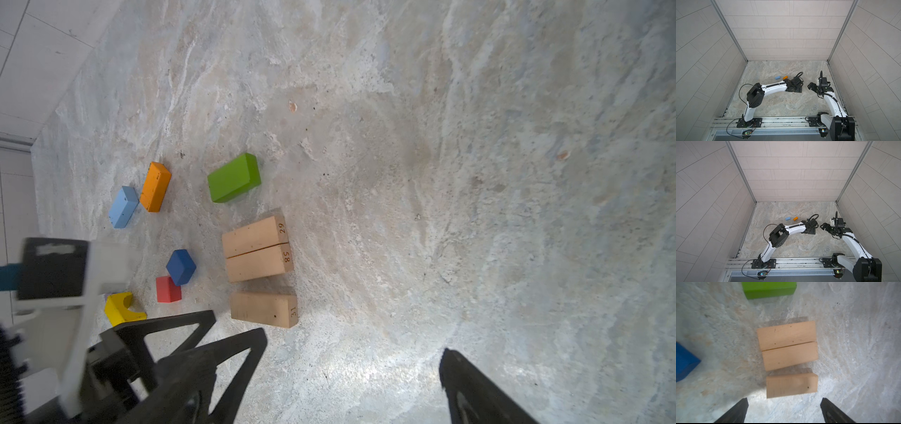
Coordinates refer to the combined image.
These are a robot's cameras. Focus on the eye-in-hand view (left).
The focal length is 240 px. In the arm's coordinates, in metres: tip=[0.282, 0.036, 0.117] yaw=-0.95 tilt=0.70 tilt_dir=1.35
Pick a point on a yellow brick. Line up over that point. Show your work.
Yellow brick: at (121, 311)
Spot straight below the gripper: (387, 302)
Error right in the picture ~ -0.375 m
Error up in the picture ~ -0.050 m
Picture right, in the arm's axes = (cos(yaw), sin(yaw)) = (cos(-0.95), sin(-0.95)) = (0.582, -0.813)
Picture up, in the arm's axes = (-sin(yaw), cos(yaw)) = (0.813, 0.582)
Move = error right * picture right + error up * picture up = -0.375 * (0.582, -0.813) + (-0.050) * (0.813, 0.582) = (-0.259, 0.276) m
Target = tip + move = (0.282, 0.036) + (-0.259, 0.276) = (0.023, 0.312) m
Distance to move = sqrt((-0.259)**2 + 0.276**2) = 0.378 m
Lined up already (within 0.02 m)? 0.378 >= 0.02, so no
